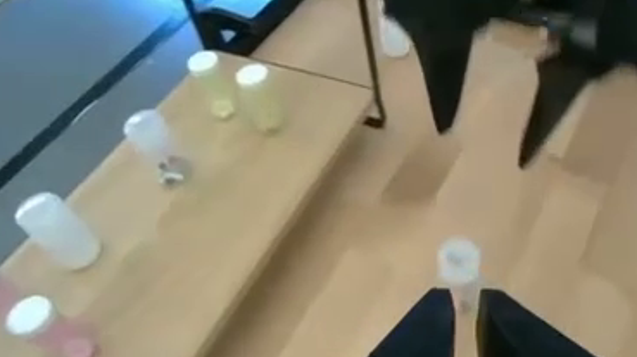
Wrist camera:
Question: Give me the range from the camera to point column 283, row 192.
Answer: 48.9 cm

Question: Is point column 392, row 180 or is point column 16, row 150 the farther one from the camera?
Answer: point column 16, row 150

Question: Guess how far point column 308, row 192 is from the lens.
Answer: 48.6 cm

